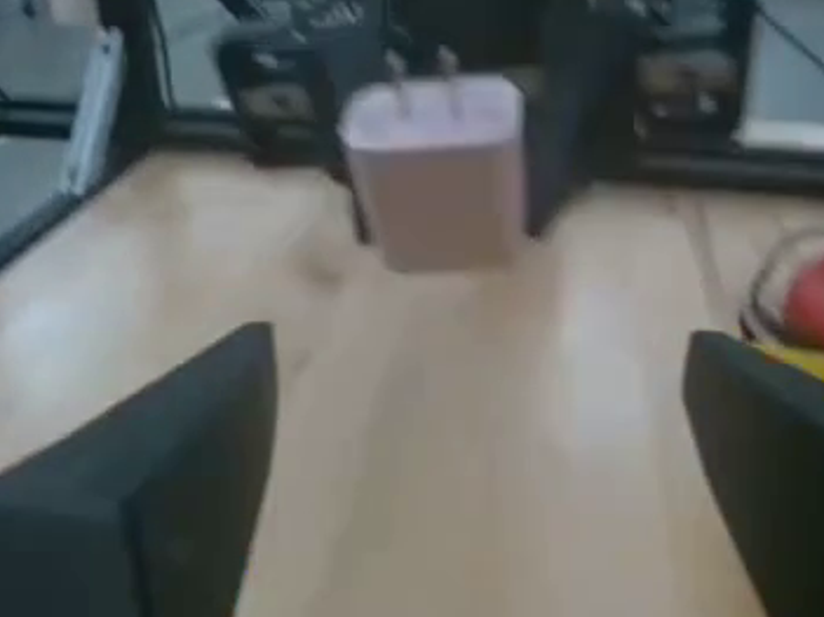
[request] Is the breadth of the charger at x=433, y=170 smaller than 3.9 inches?
[reply] yes
[request] How far does the charger at x=433, y=170 lie from the point of view of this shot?
[reply] 7.3 inches
